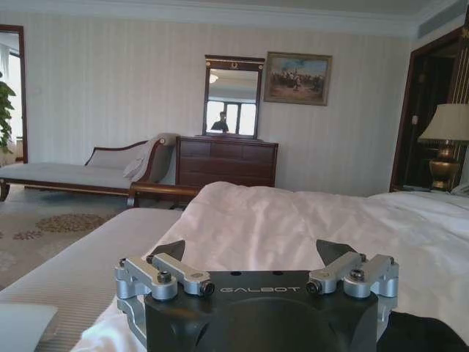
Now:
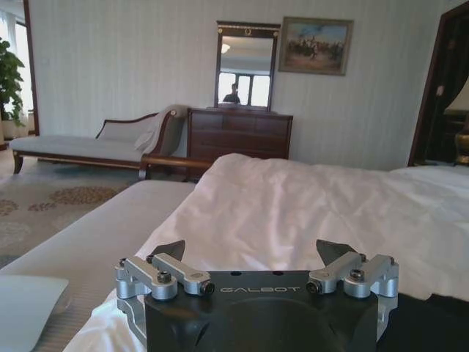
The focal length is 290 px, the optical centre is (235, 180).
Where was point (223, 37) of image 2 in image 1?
[211, 70]
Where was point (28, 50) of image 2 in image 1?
[21, 79]
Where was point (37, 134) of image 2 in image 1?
[25, 161]
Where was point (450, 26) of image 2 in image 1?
[419, 63]
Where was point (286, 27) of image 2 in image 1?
[271, 61]
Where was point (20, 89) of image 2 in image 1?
[9, 117]
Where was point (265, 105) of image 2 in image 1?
[252, 133]
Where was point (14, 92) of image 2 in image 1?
[3, 119]
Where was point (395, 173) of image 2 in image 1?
[372, 199]
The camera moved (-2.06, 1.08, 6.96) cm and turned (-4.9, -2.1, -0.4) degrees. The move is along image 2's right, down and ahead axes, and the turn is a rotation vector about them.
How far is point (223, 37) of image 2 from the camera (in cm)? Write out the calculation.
Same point in image 1: (211, 70)
Lens distortion: small
With the camera's turn undone = (211, 70) rotated by (4.9, 2.1, 0.4) degrees = (222, 41)
Parallax in y = 41 - 37 = 4 px, too small to triangulate
Estimated depth ~ 339.2 cm
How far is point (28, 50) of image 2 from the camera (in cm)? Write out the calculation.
Same point in image 1: (21, 79)
Lens distortion: small
With the camera's turn undone = (21, 79) rotated by (4.9, 2.1, 0.4) degrees = (31, 52)
Parallax in x = 31 - 28 = 3 px, too small to triangulate
Estimated depth ~ 360.0 cm
